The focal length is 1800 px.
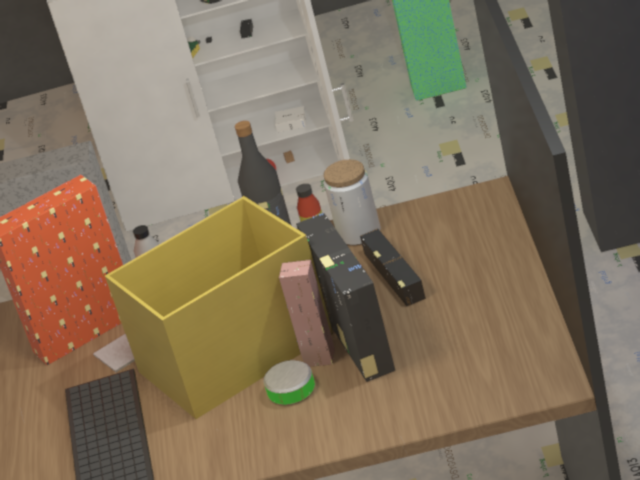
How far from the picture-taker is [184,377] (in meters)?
3.068

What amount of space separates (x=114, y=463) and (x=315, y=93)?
7.547 ft

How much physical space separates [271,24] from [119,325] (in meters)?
1.766

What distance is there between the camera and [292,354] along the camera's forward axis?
3193mm

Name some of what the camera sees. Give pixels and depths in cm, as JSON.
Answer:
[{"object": "keyboard", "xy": [108, 429], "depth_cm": 312.1}, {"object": "tile", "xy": [116, 354], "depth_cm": 331.8}]

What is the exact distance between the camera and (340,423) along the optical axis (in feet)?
9.918

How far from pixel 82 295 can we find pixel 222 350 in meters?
0.370

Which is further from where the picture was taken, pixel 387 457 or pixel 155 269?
pixel 155 269

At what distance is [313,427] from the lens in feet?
9.941

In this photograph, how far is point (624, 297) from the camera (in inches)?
171.96

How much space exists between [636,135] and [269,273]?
5.101ft

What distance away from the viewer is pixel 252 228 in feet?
10.779

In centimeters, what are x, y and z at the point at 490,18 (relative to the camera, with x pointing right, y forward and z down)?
(29.3, 308.9, -38.0)

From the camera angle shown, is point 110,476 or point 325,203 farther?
point 325,203

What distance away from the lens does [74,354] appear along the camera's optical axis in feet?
11.009

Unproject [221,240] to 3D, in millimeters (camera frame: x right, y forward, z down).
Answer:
(-178, 3259, 1)

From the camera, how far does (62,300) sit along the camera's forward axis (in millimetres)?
3310
